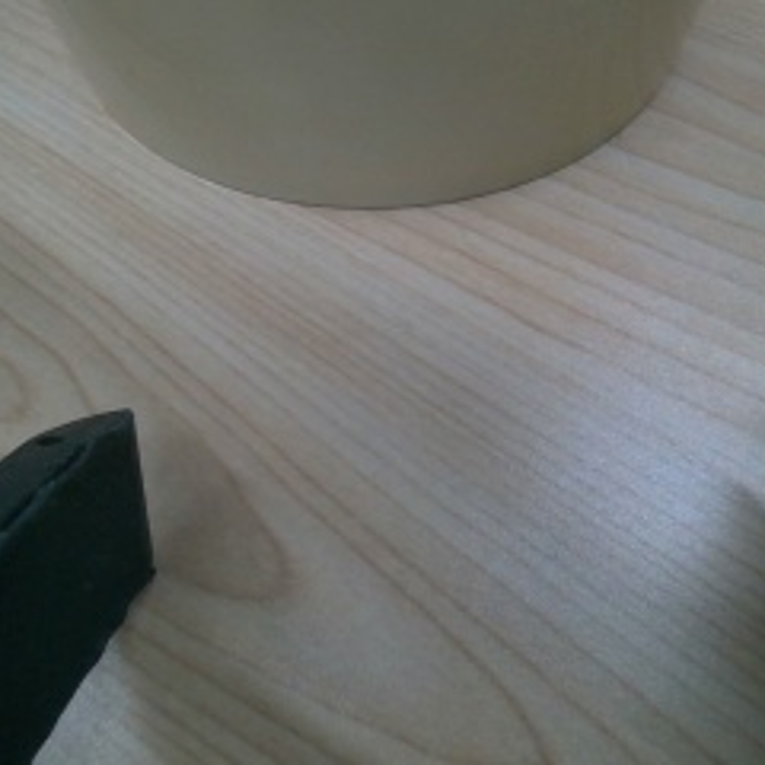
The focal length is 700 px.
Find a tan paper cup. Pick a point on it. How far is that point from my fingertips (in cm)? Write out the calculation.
Where the fingertips would meet: pixel (467, 422), depth ≈ 11.2 cm
Tan paper cup: pixel (326, 103), depth ≈ 10.5 cm
Forward = object depth - fingertip depth = 10.5 - 11.2 = -0.7 cm
Right of the fingertips ≈ -2.2 cm
Down from the fingertips ≈ -4.9 cm
Straight-line distance = √(forward² + right² + down²) = √((-0.7)² + (-2.2)² + (-4.9)²) = 5.4 cm
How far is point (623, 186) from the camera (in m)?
0.128
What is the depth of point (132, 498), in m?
0.078
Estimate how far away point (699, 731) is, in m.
0.086
